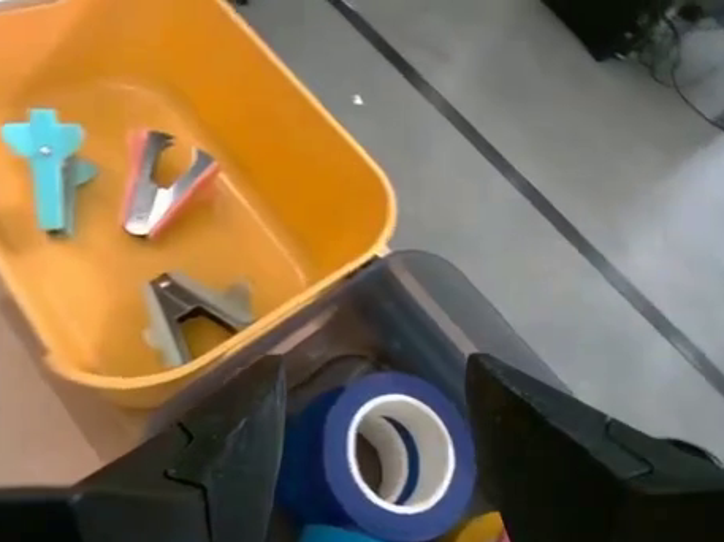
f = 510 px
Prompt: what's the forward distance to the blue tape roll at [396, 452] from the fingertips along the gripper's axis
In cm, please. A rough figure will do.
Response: approximately 8 cm

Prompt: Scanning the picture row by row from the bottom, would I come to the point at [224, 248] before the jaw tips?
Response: no

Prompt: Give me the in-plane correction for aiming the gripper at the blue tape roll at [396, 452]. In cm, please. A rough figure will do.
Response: 2 cm right, then 9 cm down

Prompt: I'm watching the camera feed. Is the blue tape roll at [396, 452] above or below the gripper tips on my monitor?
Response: below

